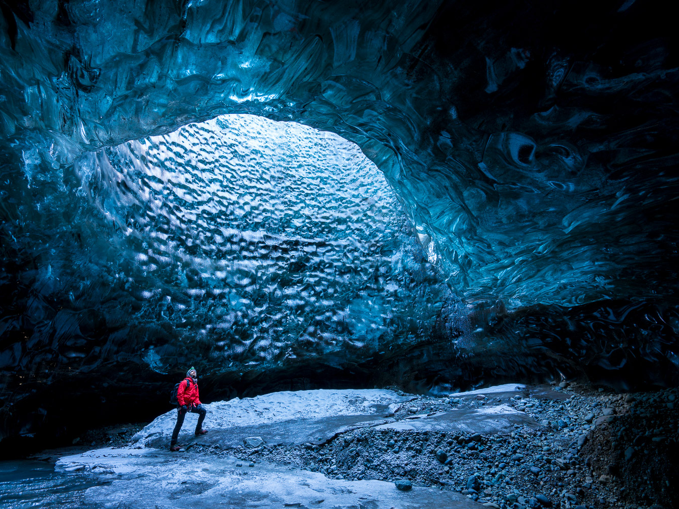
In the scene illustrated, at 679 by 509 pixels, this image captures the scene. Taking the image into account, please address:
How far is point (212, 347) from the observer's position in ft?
18.0

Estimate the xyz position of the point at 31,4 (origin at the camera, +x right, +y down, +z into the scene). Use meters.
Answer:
(-1.99, -1.61, 2.05)

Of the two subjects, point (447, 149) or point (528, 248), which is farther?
point (528, 248)

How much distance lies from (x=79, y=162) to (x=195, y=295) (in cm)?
244

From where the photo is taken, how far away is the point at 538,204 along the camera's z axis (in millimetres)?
2985

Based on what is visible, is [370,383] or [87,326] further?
[370,383]

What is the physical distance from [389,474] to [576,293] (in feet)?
10.9

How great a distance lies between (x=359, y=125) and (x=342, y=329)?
158 inches

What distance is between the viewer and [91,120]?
2861mm

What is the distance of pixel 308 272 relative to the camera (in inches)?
246

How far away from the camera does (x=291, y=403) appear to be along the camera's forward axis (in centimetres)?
598

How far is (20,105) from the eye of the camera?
261 cm

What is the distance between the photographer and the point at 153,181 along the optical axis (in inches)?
199

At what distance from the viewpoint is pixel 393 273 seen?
628cm

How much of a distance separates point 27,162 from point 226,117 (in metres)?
3.51

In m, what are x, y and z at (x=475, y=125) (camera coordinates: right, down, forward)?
(1.05, -0.99, 2.54)

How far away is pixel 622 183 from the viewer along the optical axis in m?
2.57

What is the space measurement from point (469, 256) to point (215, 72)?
131 inches

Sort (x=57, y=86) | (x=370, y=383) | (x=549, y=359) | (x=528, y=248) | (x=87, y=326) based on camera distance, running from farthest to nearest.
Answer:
(x=370, y=383) → (x=549, y=359) → (x=87, y=326) → (x=528, y=248) → (x=57, y=86)

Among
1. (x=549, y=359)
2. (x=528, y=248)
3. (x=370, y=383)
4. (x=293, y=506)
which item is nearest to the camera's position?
(x=293, y=506)

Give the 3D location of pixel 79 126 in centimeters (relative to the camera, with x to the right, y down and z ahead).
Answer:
(-237, -116, 291)

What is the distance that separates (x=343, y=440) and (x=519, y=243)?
2.89 m

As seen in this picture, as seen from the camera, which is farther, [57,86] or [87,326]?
[87,326]
